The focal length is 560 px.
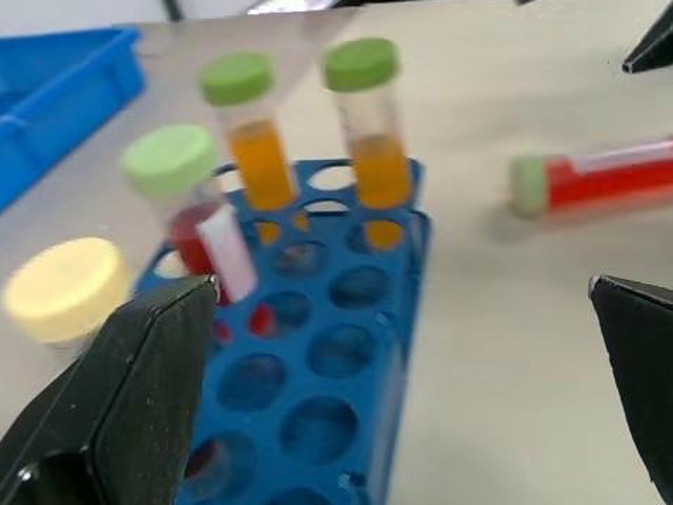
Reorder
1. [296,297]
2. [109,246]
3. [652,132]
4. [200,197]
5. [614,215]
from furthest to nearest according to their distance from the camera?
[652,132], [614,215], [296,297], [200,197], [109,246]

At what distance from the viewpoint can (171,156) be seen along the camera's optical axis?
0.207 meters

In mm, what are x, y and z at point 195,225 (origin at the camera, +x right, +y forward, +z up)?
(-55, 220, 10)

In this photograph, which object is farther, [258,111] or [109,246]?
[258,111]

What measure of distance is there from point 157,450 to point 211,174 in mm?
153

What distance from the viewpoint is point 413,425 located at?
0.772ft

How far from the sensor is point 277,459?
18.8 cm

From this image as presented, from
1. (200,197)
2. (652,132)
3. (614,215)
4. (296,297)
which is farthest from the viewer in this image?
(652,132)

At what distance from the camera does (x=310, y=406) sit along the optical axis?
20.5 centimetres

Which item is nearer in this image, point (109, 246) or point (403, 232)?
point (109, 246)

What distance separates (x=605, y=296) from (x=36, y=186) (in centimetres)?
49.9

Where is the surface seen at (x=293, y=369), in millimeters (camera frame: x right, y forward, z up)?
(-17, 215, -45)

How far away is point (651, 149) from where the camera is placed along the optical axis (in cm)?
29.9

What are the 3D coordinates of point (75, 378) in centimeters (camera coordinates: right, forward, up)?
(-3.1, 6.7, -1.5)

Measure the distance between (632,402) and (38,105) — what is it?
49.7 cm

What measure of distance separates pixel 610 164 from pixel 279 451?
231 millimetres

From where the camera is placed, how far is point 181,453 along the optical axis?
0.082 m

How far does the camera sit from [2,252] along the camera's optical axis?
416mm

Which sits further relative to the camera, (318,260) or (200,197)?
(318,260)

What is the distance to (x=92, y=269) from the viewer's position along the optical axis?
16.5cm

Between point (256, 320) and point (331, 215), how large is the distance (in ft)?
0.229

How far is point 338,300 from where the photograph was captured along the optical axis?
9.70 inches

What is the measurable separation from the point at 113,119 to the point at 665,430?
578 mm
